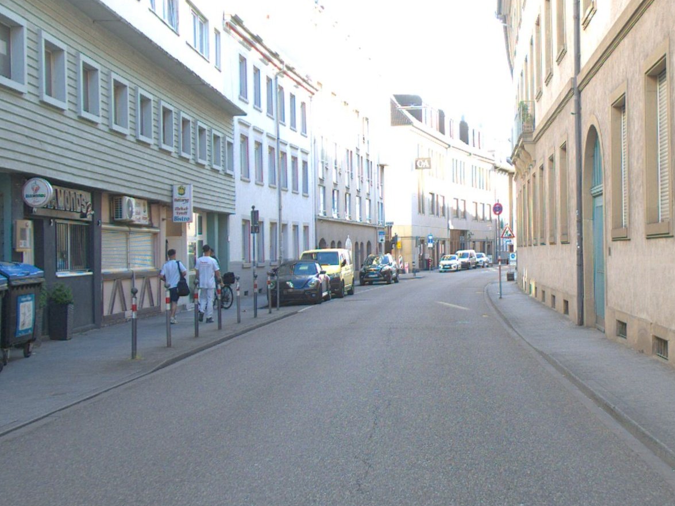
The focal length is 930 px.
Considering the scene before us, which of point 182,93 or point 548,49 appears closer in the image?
point 548,49

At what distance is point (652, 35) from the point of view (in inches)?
496

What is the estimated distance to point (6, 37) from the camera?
1645cm

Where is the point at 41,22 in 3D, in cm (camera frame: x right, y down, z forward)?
(-530, -396, 1736)

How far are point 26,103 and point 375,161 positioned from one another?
51060mm

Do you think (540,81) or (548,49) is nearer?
(548,49)

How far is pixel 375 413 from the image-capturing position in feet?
29.8

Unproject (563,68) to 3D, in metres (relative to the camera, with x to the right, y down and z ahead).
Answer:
(5.37, -4.21, 21.68)

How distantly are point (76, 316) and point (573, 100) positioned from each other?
1141cm

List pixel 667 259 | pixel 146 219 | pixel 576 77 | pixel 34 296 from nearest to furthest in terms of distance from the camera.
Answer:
pixel 667 259, pixel 34 296, pixel 576 77, pixel 146 219

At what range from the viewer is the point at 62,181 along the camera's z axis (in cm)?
1886

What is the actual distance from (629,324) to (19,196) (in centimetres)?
1066

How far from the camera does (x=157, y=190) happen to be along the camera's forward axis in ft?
80.1

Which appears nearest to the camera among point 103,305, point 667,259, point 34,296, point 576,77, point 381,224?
point 667,259

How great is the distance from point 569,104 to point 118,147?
1025 centimetres

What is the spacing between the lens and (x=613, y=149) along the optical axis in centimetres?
1569

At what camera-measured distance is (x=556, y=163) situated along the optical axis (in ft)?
77.0

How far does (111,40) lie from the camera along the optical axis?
21.1 meters

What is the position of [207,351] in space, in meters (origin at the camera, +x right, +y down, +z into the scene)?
(-2.21, 1.61, 16.19)

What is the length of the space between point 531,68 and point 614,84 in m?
15.4

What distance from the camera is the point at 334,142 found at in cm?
5418

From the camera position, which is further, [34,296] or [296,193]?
[296,193]

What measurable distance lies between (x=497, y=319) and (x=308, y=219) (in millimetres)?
26339
